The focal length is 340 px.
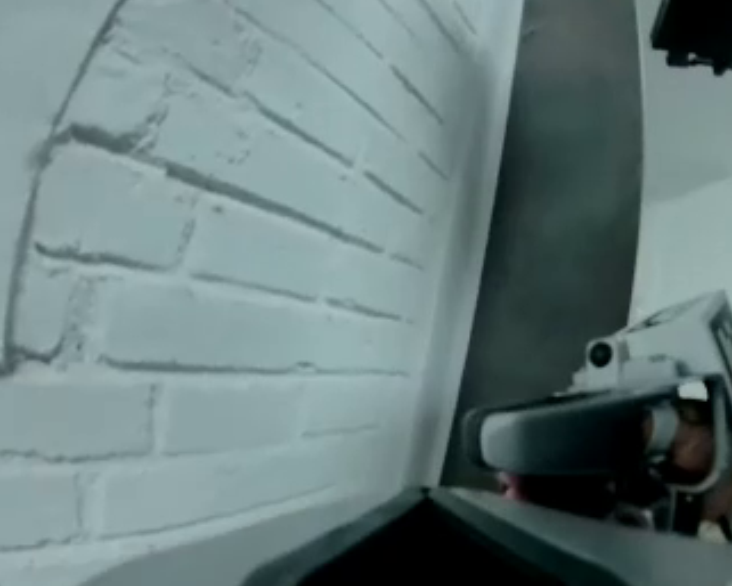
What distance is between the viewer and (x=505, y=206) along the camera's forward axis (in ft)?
1.460

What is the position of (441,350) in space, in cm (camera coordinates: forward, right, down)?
(41.9, 9.4, 7.1)

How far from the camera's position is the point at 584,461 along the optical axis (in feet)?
0.352

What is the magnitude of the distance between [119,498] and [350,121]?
0.343 meters

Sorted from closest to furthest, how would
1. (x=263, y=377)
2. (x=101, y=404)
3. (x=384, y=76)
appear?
(x=101, y=404), (x=263, y=377), (x=384, y=76)

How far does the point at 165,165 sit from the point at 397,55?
27.4cm

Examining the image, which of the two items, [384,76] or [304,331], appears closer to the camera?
[304,331]

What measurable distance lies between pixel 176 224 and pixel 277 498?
0.231 m

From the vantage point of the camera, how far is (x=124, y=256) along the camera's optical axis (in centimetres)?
18.4

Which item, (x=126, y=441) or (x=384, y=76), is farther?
(x=384, y=76)

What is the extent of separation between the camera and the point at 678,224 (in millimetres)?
2099

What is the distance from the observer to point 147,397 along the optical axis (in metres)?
0.195

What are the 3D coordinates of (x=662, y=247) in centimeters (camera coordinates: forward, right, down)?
(216.1, 231.8, -41.5)

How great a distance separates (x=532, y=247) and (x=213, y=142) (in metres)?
0.371

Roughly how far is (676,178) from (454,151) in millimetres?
2983

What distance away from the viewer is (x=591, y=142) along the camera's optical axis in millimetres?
380

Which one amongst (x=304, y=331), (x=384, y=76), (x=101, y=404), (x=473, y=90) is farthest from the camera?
(x=473, y=90)

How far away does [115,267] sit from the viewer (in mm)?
180

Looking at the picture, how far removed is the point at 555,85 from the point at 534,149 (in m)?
0.113

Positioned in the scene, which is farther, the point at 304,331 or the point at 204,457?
the point at 304,331

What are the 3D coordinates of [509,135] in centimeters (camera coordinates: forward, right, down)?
(45.9, 20.5, -23.5)

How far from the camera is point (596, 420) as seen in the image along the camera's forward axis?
0.360ft

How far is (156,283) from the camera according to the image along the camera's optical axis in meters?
0.199
